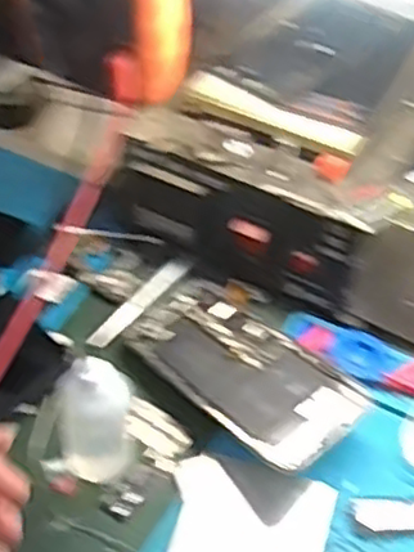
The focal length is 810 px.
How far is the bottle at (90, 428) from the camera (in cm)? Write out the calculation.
Edges: (94, 356), (97, 484)
True size across the line of sight ≈ 6.6 cm
Size in pixels = √((97 - 94)² + (484 - 356)²) = 128 px
Distance = focal length · true size / size in pixels = 810 · 6.6 / 128 = 41.8 cm
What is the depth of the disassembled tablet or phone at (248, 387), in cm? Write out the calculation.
Edges: (158, 304), (336, 443)
True size across the line of sight ≈ 13.0 cm
Size in pixels = √((336 - 158)² + (443 - 304)²) = 226 px
Distance = focal length · true size / size in pixels = 810 · 13.0 / 226 = 46.6 cm
